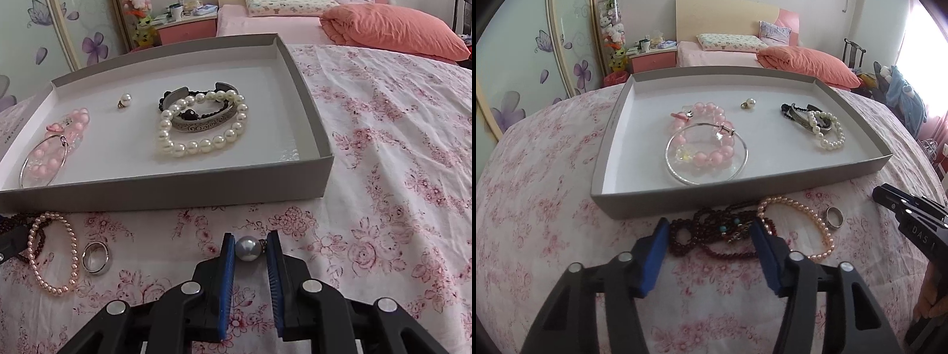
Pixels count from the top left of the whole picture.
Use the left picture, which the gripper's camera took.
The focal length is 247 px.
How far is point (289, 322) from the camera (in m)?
0.062
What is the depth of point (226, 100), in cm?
20.4
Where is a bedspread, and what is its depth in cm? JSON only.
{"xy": [431, 166], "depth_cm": 15.5}
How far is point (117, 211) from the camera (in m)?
0.146
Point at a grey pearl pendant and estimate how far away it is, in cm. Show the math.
Location: (249, 248)
Opposite edges: (249, 236), (249, 261)
Span in pixels = 261 - 236 = 25 px
Physical span: about 1.3 cm
Depth = focal length * physical span / span in pixels = 247 * 1.3 / 25 = 12.8 cm
